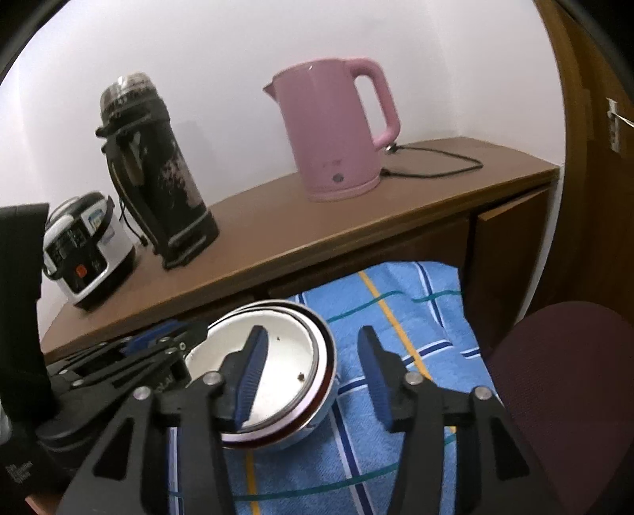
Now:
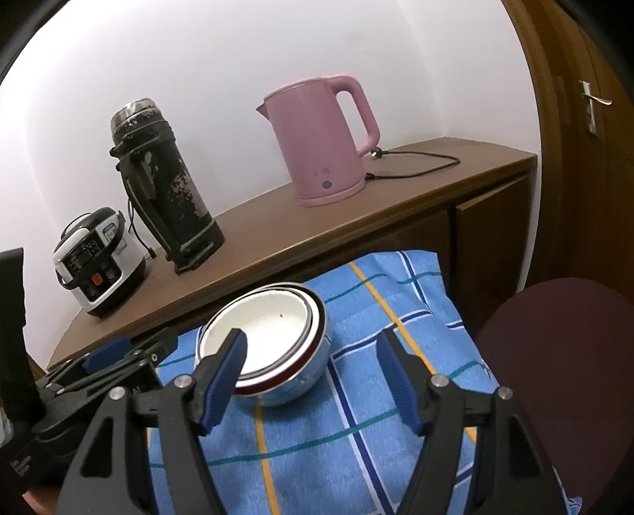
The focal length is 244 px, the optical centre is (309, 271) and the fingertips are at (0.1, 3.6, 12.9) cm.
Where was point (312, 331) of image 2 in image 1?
[320, 371]
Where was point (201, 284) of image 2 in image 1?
[192, 285]
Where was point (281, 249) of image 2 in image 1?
[283, 251]
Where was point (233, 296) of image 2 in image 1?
[225, 305]
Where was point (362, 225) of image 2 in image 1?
[377, 230]
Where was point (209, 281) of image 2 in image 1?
[200, 282]
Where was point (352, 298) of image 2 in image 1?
[362, 318]
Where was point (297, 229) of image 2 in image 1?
[302, 226]
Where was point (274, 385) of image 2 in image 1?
[283, 436]
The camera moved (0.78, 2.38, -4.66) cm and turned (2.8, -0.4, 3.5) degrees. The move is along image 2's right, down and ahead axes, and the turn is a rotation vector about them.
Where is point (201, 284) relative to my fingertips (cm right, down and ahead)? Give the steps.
Same point in image 1: (192, 285)
Lens distortion: too large to triangulate
Depth: about 34.1 cm
Right of the camera: about -16.2 cm
Down from the camera: about 2.0 cm
Offset = (right, down, depth) - fingertips = (-16.2, 2.0, 34.1) - (0.1, 3.6, 12.9) = (-16.3, -1.6, 21.2) cm
Would closing now pinch that exact spot? no
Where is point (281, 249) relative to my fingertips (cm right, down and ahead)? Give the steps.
Same point in image 1: (283, 251)
Lens distortion: small
Corrected for the turn = (283, 251) rotated by (-2.8, 0.4, -3.5) degrees = (284, 265)
Disparity in y = 265 - 249 = 16 px
Pixels from centre = 265 - 271 = -6 px
Depth = (focal length * move down - pixels from centre * move ahead) / disparity = (244 * 2.38 - (-6) * (-4.66)) / 16 = (580.72 - 27.96) / 16 = 552.76 / 16 = 34.5 cm
Right of the camera = (x - centre x) * depth / focal length = (281 - 309) * 34.5 / 244 = -4.0 cm
Down from the camera = (y - centre y) * depth / focal length = (249 - 271) * 34.5 / 244 = -3.1 cm
Offset = (right, down, depth) - fingertips = (-4.0, -3.1, 34.5) - (0.1, 3.6, 12.9) = (-4.1, -6.7, 21.6) cm
Would closing now pinch that exact spot? no
